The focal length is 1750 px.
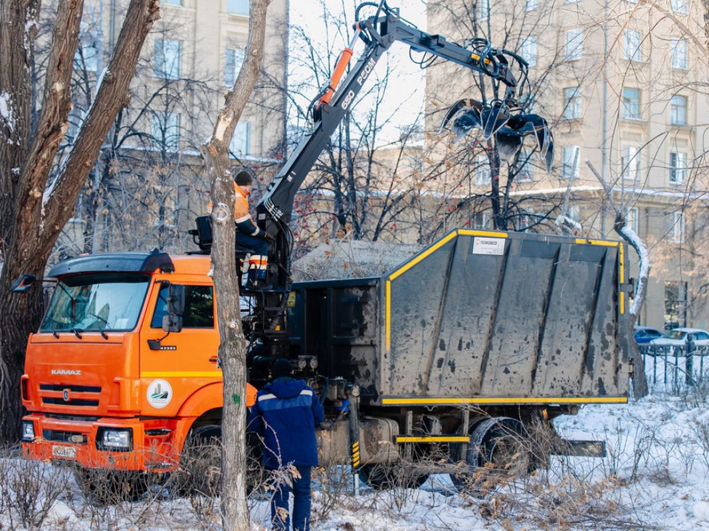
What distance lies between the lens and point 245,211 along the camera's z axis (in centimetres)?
1741

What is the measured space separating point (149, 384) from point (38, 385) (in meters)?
1.94

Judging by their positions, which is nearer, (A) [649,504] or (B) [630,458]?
(A) [649,504]

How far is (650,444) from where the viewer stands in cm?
1911

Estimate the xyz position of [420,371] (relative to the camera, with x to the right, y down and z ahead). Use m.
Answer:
(0.68, 1.09, 17.98)

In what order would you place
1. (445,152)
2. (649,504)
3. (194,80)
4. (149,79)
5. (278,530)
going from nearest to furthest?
(278,530) → (649,504) → (445,152) → (194,80) → (149,79)

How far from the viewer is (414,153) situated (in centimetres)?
3592

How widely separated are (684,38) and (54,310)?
6.81 metres

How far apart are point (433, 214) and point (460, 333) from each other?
16.5 meters

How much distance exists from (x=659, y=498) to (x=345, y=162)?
2317cm

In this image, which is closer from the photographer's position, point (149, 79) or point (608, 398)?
point (608, 398)

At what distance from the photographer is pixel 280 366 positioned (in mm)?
14362

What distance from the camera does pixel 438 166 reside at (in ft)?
105

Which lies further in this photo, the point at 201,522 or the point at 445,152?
the point at 445,152

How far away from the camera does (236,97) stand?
521 inches

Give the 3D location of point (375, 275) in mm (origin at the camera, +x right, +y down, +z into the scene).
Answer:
(244, 122, 20691)

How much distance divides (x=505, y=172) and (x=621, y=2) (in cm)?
2671

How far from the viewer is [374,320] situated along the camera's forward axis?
1771 cm

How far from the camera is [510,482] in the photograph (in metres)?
16.1

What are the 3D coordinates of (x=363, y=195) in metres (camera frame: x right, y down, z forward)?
(0.20, -1.49, 37.13)

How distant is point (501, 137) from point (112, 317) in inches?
307

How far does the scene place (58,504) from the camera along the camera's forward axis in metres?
14.5

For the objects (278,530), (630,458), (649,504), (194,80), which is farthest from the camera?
(194,80)
